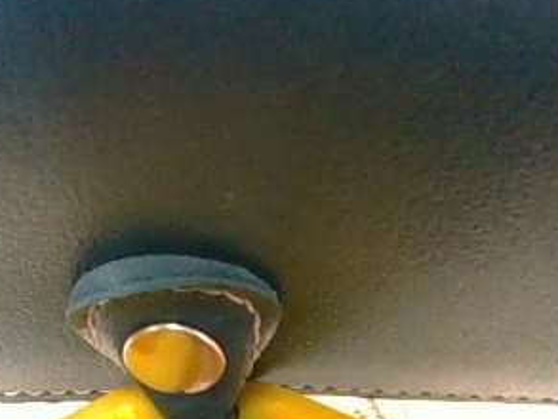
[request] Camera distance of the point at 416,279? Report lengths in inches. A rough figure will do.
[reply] 3 in
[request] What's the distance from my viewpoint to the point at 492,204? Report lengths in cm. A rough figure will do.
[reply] 7 cm
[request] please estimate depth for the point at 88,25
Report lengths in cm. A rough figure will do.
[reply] 5 cm
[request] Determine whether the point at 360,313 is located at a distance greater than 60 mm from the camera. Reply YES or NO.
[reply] YES
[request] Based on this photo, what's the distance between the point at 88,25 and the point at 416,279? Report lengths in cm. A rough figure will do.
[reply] 4 cm
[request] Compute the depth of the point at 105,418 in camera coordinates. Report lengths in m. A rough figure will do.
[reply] 0.08 m
